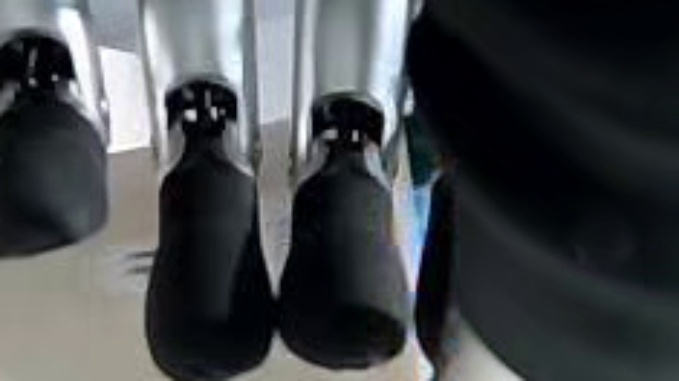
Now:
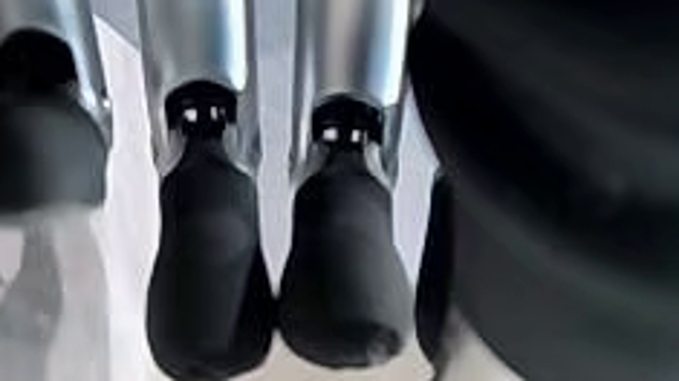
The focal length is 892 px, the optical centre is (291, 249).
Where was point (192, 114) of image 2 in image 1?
on the gripper
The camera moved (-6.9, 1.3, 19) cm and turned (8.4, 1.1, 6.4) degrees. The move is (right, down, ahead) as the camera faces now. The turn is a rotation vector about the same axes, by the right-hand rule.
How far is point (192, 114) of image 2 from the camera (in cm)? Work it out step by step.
Same point in image 1: it moves with the camera, so can't triangulate
Estimated depth ≈ 14.3 cm
